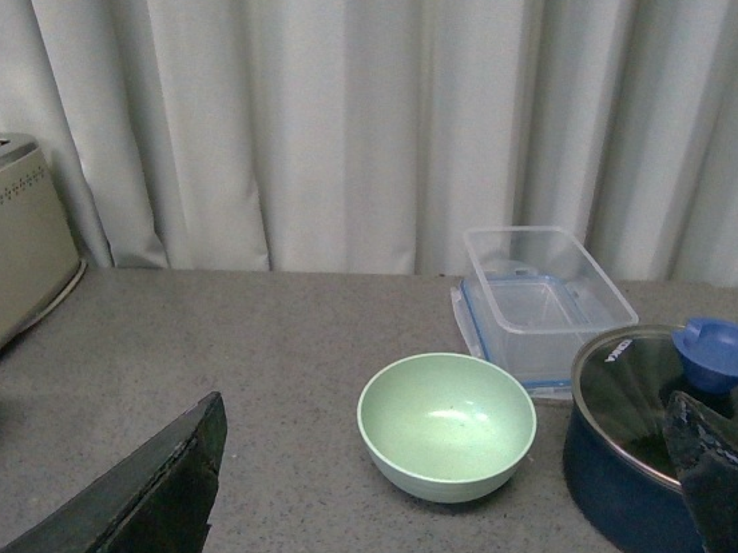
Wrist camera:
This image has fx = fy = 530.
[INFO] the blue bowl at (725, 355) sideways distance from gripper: Right by 0.204 metres.
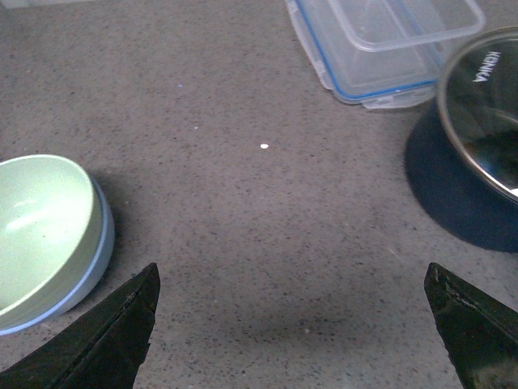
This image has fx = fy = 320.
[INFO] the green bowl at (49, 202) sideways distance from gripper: Left by 0.188 metres.
